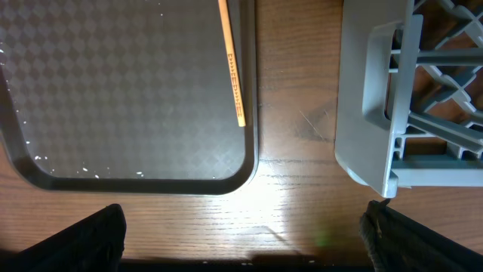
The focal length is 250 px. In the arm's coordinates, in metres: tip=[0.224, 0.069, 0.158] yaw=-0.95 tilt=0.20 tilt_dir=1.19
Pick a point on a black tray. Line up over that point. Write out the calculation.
Black tray: pixel (119, 125)
Going straight down, the gripper lands at: (257, 127)
Gap right in the picture ≈ -0.155 m
Gap up in the picture ≈ -0.002 m
Picture right, in the arm's axes = (cos(yaw), sin(yaw)) = (cos(-0.95), sin(-0.95)) = (0.582, -0.813)
Picture up, in the arm's axes = (-sin(yaw), cos(yaw)) = (0.813, 0.582)
Move = gap right · picture right + gap up · picture up = -0.155 · (0.582, -0.813) + (-0.002) · (0.813, 0.582) = (-0.092, 0.125) m
Target = tip + move = (0.224, 0.069) + (-0.092, 0.125) = (0.132, 0.194) m
Distance to move = √((-0.092)² + 0.125²) = 0.155 m
Lined up to begin with (within 0.02 m)? 0.155 ≥ 0.02, so no
